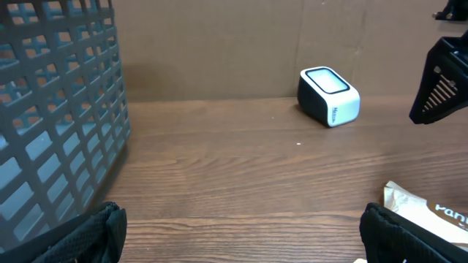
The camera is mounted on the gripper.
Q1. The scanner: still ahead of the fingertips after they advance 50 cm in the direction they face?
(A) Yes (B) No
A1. (B) No

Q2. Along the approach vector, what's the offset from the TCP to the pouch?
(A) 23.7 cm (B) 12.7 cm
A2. (B) 12.7 cm

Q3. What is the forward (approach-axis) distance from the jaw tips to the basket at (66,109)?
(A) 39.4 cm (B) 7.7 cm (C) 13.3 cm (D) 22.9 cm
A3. (C) 13.3 cm

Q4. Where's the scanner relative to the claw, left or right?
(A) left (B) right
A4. (B) right

